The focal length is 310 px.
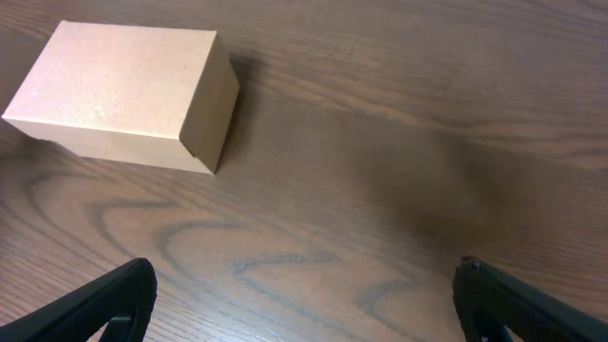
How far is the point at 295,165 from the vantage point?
373 millimetres

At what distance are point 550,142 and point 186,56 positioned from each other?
0.420 meters

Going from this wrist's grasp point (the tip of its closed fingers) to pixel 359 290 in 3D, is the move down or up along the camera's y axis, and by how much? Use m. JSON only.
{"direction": "down", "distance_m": 0.089}

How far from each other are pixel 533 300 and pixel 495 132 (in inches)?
14.19

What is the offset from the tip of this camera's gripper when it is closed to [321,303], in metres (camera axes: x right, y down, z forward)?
(0.021, 0.102, 0.219)

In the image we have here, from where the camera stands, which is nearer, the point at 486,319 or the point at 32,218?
the point at 486,319

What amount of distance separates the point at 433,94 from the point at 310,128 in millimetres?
165

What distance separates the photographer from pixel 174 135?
280 millimetres

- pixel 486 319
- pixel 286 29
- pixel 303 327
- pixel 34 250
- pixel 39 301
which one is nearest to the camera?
pixel 486 319

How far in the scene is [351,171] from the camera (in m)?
0.364

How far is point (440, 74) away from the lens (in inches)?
15.88

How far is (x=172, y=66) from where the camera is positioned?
1.018 ft

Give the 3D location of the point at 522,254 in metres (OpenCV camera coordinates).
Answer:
(0.229, 0.087, 0.315)

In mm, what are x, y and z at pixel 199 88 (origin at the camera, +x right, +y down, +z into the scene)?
(-100, -80, 304)

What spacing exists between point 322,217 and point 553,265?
239 millimetres

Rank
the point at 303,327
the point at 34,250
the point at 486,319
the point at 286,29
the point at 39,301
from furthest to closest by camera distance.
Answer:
1. the point at 286,29
2. the point at 34,250
3. the point at 39,301
4. the point at 303,327
5. the point at 486,319

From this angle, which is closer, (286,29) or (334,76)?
(334,76)

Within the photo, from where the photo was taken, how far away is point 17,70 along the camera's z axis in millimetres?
465

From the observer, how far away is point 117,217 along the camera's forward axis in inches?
14.39

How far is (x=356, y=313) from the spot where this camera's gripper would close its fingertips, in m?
0.246

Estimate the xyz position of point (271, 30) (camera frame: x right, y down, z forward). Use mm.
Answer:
(-44, -206, 455)

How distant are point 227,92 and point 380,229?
9.50 inches

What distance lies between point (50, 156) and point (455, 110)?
528 mm

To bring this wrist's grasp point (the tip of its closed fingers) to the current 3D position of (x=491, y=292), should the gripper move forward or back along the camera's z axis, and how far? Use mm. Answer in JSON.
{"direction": "back", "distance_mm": 18}

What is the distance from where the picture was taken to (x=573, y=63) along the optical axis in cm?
39.3

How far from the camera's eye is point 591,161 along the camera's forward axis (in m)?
0.345

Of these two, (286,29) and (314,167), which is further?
(286,29)
